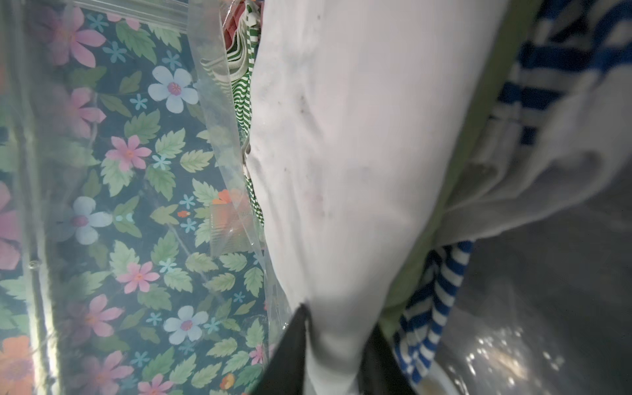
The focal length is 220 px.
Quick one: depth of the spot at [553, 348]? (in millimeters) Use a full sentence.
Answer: The spot at [553, 348] appears at a camera distance of 75 millimeters.
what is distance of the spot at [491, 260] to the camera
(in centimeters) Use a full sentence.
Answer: The spot at [491, 260] has a depth from the camera of 9 centimeters.
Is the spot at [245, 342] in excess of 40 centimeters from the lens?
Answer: yes
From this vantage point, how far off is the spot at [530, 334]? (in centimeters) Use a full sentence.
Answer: The spot at [530, 334] sits 8 centimeters from the camera.
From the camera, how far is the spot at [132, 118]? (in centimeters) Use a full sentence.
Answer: Looking through the camera, the spot at [132, 118] is about 45 centimeters away.
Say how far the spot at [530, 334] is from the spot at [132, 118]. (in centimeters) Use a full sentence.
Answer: A straight line from the spot at [530, 334] to the spot at [132, 118] would be 62 centimeters long.
